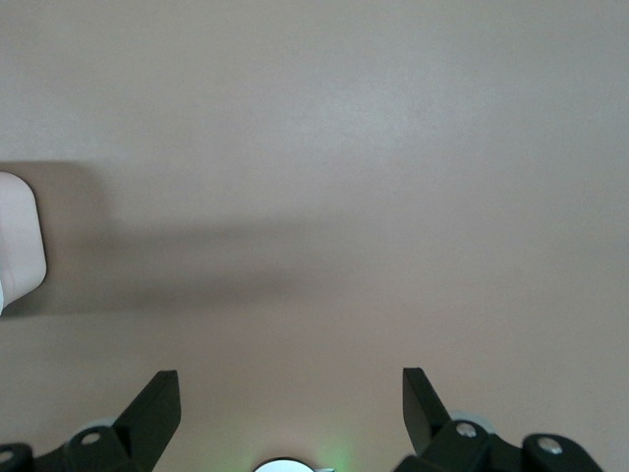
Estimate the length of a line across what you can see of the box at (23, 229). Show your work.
Physical size ≈ 17.3 cm
Edge pixels: (23, 181), (23, 295)
Apparent size = 295 − 181 = 114 px
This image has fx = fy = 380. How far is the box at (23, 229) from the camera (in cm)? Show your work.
Distance from the camera = focal length × physical size ÷ apparent size = 380 × 17.3 ÷ 114 = 57.7 cm
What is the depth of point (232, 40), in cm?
56.7
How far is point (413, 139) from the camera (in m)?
0.599
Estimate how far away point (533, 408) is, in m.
0.697
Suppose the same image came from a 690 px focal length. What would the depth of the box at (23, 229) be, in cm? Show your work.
Distance from the camera = focal length × physical size ÷ apparent size = 690 × 17.3 ÷ 114 = 104.7 cm
